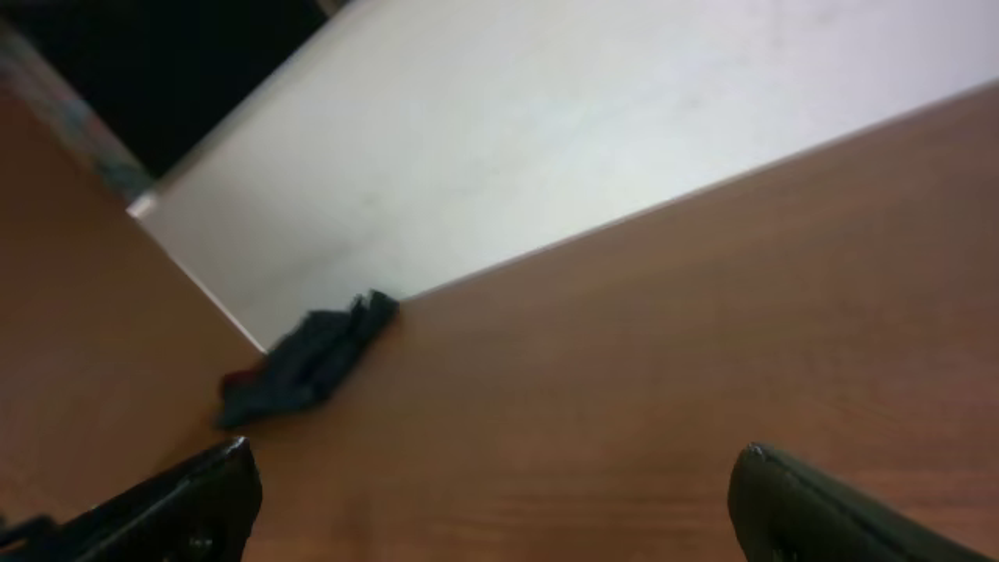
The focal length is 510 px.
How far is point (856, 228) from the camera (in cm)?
39.1
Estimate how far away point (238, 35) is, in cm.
68.8
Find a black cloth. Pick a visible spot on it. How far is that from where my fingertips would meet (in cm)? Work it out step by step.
Where the fingertips would meet: at (493, 465), depth ≈ 9.5 cm
Black cloth: at (300, 373), depth ≈ 73.5 cm
Forward = object depth - fingertip depth = 73.5 - 9.5 = 64.0 cm
Right of the fingertips ≈ -28.3 cm
Down from the fingertips ≈ 10.3 cm
Straight-line distance = sqrt(forward^2 + right^2 + down^2) = sqrt(64.0^2 + (-28.3)^2 + 10.3^2) = 70.7 cm
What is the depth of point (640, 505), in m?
0.298
